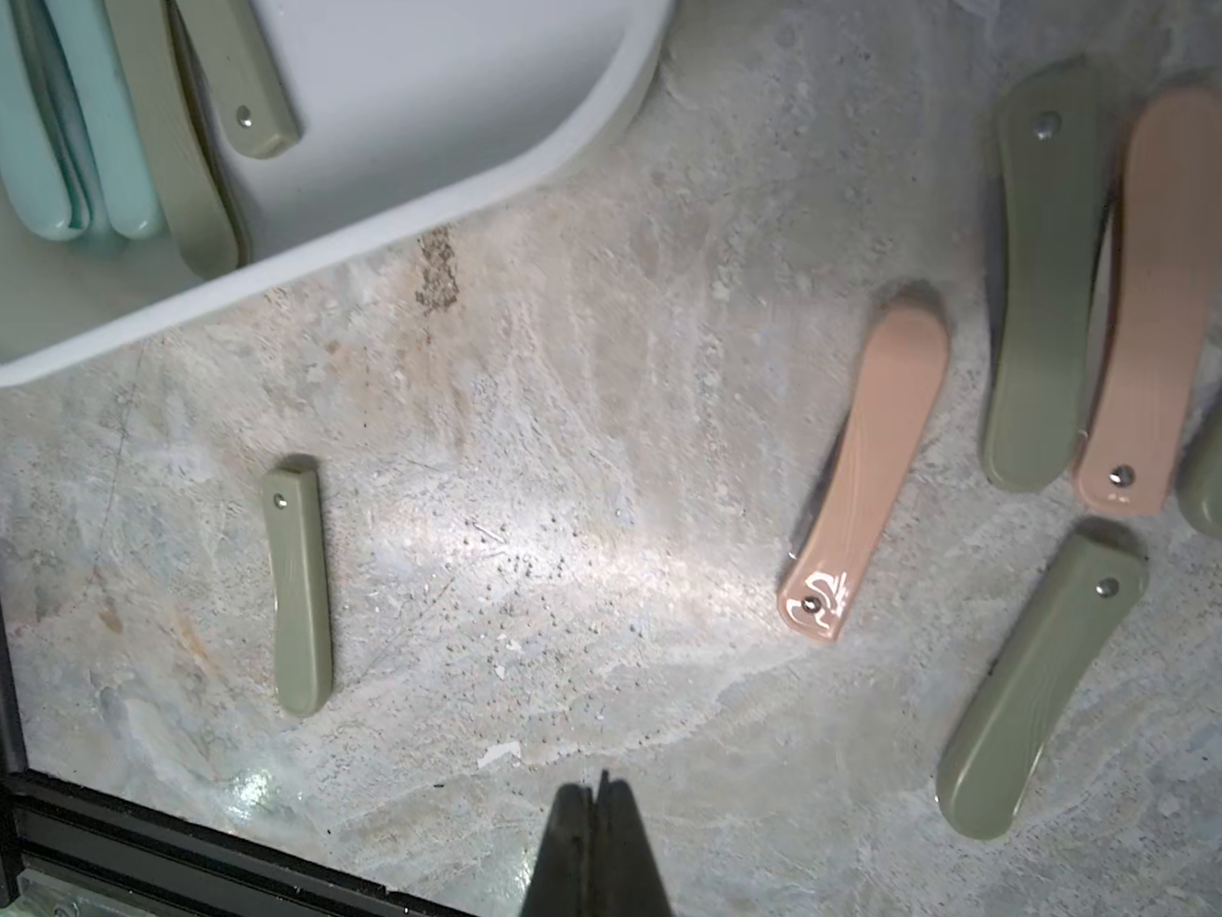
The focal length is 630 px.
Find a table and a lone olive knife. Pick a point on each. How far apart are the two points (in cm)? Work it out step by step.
Table: at (544, 532), depth ≈ 22.0 cm
Lone olive knife: at (303, 585), depth ≈ 24.0 cm
Offset across the image ≈ 9.6 cm
Depth offset = 24.0 − 22.0 = 2.0 cm
Distance = √(offset across the image² + depth offset²) = √(9.6² + 2.0²) = 9.8 cm
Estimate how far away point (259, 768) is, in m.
0.278
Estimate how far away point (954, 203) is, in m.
0.169
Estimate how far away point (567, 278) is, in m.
0.195
